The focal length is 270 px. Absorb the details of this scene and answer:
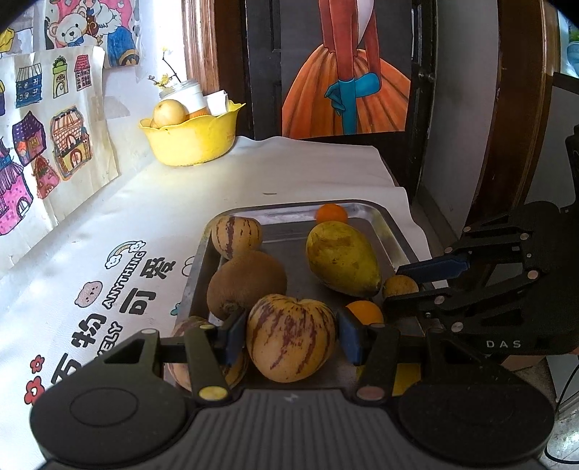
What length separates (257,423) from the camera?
4.7cm

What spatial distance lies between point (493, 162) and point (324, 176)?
698 mm

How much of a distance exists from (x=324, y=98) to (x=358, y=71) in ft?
0.58

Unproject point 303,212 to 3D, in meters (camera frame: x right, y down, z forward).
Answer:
(0.013, -0.043, 0.299)

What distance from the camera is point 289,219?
29.7 cm

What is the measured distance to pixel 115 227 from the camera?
0.31 m

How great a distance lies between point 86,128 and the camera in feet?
0.97

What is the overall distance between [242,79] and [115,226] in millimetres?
577

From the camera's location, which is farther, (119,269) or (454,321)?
(119,269)

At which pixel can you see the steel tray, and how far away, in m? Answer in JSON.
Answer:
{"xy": [384, 224], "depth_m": 0.269}

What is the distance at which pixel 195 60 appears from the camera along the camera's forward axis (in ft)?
1.47

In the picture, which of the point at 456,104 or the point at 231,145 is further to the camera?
the point at 456,104

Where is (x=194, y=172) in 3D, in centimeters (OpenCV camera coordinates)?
(-17.2, -13.8, 43.7)

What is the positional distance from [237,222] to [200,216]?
4.57 inches

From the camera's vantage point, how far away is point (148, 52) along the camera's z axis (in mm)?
392

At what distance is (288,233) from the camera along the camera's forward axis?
28.0cm

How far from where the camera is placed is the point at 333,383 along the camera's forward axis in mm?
154

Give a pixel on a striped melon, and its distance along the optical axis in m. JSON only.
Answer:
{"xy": [290, 336], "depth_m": 0.124}
